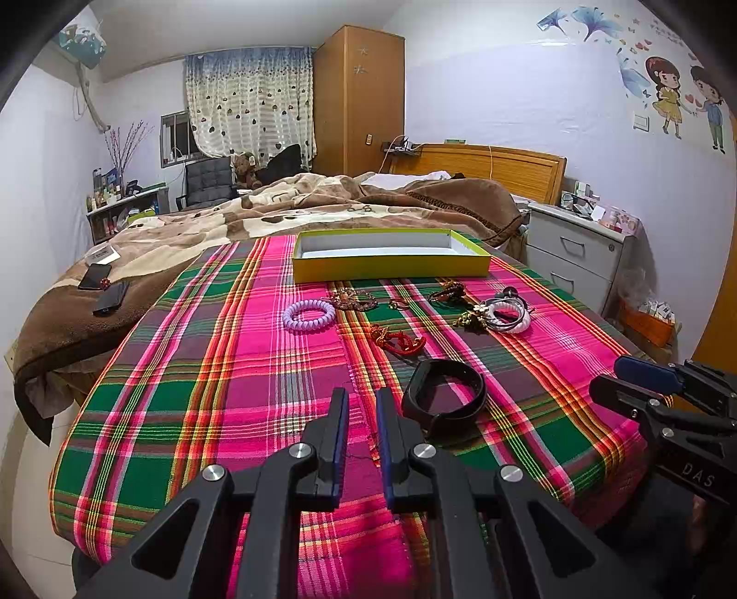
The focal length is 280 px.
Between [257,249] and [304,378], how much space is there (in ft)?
1.238

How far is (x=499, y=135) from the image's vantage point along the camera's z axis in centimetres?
128.1

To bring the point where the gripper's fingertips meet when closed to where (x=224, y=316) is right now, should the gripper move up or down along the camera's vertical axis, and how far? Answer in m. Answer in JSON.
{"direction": "up", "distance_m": 0.041}

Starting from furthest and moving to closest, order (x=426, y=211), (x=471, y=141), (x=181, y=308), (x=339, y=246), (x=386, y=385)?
(x=471, y=141) > (x=426, y=211) > (x=339, y=246) > (x=181, y=308) > (x=386, y=385)

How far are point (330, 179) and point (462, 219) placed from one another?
89.8cm

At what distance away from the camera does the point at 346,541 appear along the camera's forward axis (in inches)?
4.21

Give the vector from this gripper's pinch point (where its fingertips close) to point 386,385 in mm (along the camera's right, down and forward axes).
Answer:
(16, 12, 75)

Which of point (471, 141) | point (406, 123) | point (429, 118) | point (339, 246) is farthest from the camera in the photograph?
point (406, 123)

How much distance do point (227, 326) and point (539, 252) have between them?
1071 millimetres

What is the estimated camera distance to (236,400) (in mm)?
185

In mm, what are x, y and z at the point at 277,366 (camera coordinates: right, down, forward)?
(-72, 36, 223)

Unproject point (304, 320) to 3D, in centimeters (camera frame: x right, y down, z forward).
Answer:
(-6.1, -0.2, 28.1)

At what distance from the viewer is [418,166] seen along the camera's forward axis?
188.6 cm

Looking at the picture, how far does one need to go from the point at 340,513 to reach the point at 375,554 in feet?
0.096

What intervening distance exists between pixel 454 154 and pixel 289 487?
78.06 inches

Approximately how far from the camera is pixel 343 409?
0.100 metres

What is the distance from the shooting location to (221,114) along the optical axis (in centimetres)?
187.1

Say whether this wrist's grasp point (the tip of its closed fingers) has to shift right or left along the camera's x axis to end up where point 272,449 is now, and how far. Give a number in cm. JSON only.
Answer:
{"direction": "left", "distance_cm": 5.6}

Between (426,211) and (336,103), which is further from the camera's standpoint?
(336,103)

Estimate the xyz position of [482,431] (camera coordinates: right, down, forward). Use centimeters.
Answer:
(7.7, 7.2, 16.6)

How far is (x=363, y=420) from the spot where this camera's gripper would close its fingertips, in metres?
0.054

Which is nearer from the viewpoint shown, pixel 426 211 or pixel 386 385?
pixel 386 385

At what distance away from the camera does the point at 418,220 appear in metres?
0.969

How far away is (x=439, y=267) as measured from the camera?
377 mm

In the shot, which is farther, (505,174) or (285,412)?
(505,174)

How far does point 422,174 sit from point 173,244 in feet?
5.759

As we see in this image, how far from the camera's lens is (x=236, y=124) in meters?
1.992
